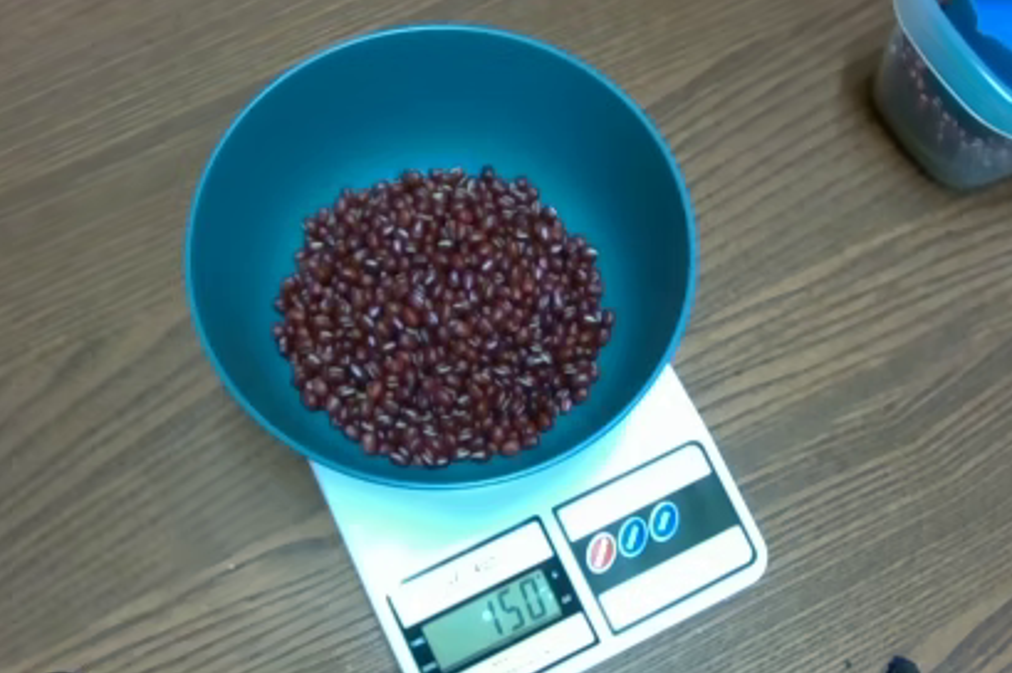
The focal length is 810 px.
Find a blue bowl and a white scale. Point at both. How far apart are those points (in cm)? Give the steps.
Blue bowl: at (429, 97), depth ≈ 31.0 cm
White scale: at (528, 572), depth ≈ 32.1 cm
Gap in the image plane ≈ 18.9 cm
Depth gap = 32.1 − 31.0 = 1.1 cm
Total distance = √(gap in the image plane² + depth gap²) = √(18.9² + 1.1²) = 18.9 cm
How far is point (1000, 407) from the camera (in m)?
0.36
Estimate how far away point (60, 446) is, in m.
0.35
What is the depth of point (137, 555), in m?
0.34
